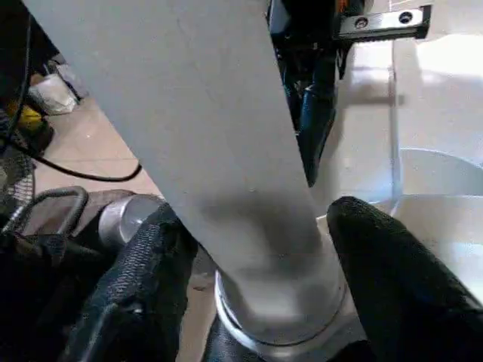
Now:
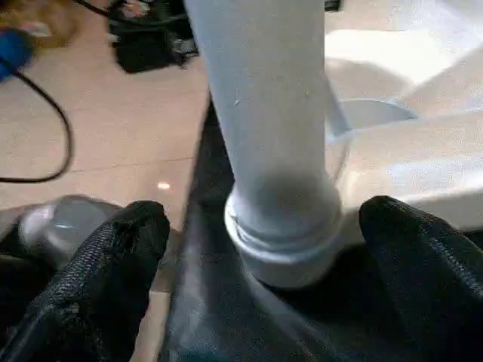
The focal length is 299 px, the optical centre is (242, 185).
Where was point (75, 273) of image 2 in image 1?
on the gripper
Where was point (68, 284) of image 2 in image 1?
on the gripper
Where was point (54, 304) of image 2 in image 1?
on the gripper
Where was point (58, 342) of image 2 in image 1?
on the gripper
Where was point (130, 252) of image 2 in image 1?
on the gripper
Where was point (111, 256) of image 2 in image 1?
on the gripper
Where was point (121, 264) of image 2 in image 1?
on the gripper
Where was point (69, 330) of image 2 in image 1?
on the gripper
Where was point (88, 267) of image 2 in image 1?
on the gripper
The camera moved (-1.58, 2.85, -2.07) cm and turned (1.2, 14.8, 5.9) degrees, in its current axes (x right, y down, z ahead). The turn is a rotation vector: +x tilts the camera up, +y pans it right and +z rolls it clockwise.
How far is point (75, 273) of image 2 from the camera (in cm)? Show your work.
Match in image 1: it moves with the camera, so can't triangulate
Depth by eye ≈ 6.3 cm
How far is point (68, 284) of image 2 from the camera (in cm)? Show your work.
Match in image 1: it moves with the camera, so can't triangulate
Depth by eye ≈ 6.0 cm
